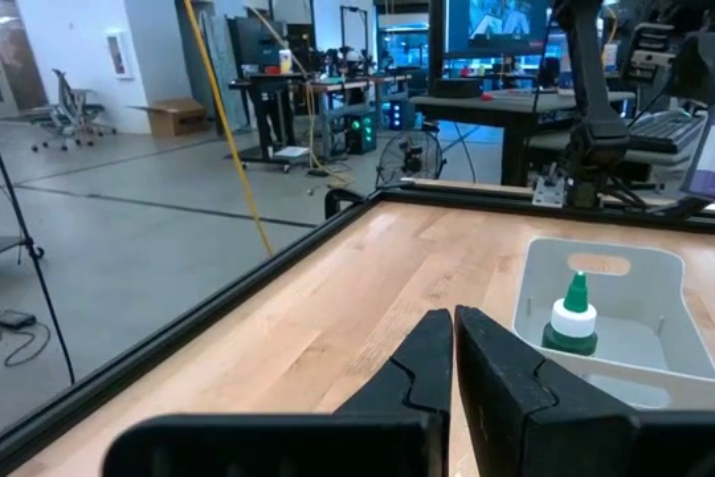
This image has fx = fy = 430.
With the wrist camera held in place, toward which side should the placed bottle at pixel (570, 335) be moved to centre it horizontally in the image?
Answer:
Left
Is the placed bottle too wide for the fingers, given they open to 1.6 centimetres?
Answer:
Yes
